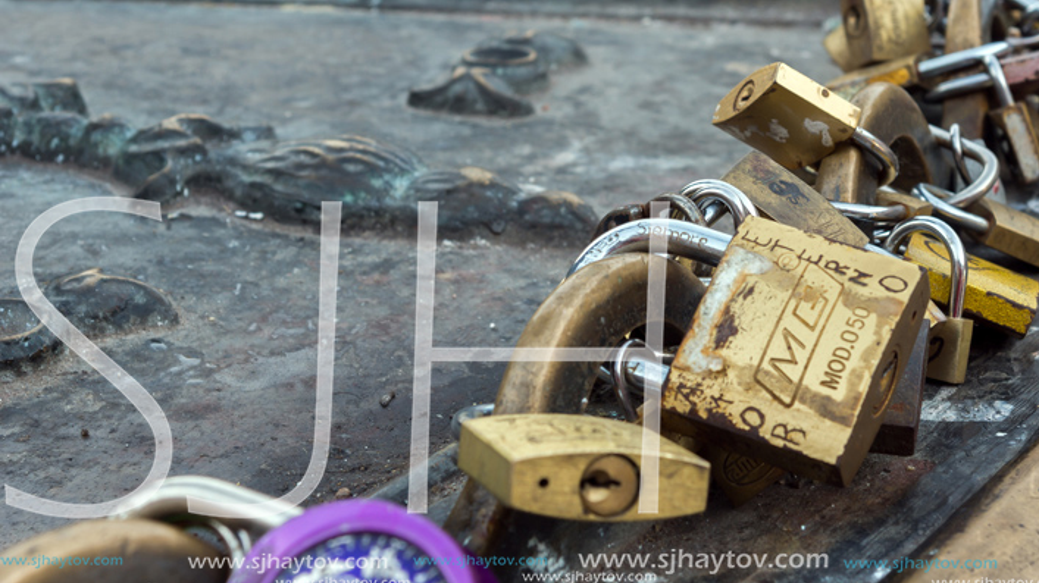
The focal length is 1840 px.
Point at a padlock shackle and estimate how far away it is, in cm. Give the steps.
Location: (650, 229)
Endpoints: (576, 257), (729, 237)
Size in pixels = √((729 - 576)² + (257 - 237)²) = 154 px
Physical size ≈ 3.3 cm
Distance = focal length × physical size / size in pixels = 1840 × 3.3 / 154 = 39.4 cm
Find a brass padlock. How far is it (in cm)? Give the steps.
Location: (797, 351)
Endpoints: (717, 442), (882, 254)
Size in pixels = √((882 - 717)² + (442 - 254)²) = 250 px
Physical size ≈ 4.9 cm
Distance = focal length × physical size / size in pixels = 1840 × 4.9 / 250 = 36.1 cm
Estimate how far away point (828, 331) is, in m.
0.364
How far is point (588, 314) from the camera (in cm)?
36.1
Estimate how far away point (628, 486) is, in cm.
32.9
